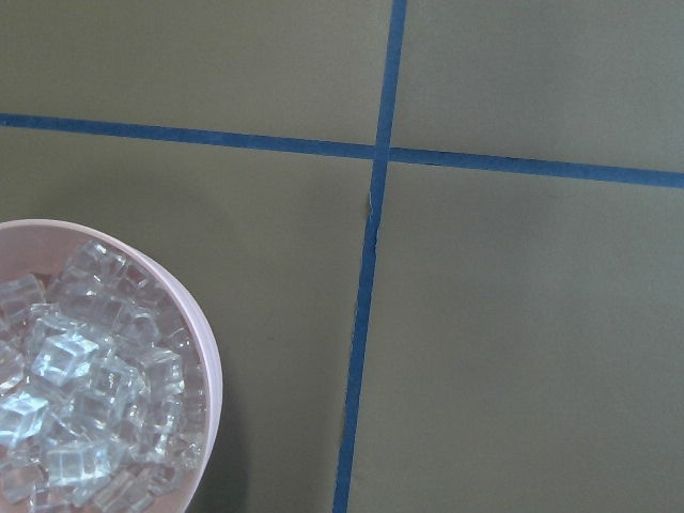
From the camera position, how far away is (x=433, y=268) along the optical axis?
0.34 metres

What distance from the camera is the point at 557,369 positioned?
33.3cm

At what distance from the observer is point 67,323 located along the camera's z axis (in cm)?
31.0

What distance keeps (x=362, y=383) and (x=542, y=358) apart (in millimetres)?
123

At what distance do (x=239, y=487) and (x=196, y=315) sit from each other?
0.15 meters

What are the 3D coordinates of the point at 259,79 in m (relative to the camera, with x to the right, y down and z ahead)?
(-0.061, -0.128, 0.360)

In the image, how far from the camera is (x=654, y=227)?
0.33 meters

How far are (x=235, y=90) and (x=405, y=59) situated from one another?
0.12 m

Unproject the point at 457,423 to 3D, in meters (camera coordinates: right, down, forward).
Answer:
(0.078, 0.116, 0.339)

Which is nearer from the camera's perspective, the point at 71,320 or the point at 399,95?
the point at 71,320

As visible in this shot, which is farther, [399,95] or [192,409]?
[399,95]

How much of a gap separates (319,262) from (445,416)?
0.14m

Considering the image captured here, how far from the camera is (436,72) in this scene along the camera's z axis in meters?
0.35

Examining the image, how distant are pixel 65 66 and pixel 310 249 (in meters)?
0.23

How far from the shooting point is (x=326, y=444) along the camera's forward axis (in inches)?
13.66

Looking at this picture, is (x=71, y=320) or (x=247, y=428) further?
(x=247, y=428)

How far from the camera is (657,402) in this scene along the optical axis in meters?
0.33

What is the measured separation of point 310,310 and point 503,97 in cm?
20.0

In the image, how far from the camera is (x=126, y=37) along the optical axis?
14.61 inches

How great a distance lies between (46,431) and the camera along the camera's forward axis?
30.2 cm

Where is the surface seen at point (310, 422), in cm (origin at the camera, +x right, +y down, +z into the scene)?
(-2.3, 11.8, 34.8)
